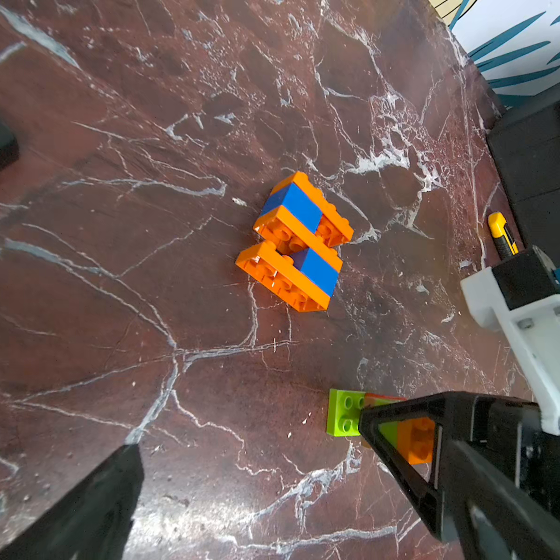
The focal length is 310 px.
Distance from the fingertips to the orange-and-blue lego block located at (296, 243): 6 inches.
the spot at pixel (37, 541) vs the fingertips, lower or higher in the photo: Lower.
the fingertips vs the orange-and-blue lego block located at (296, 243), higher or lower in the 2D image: Lower.
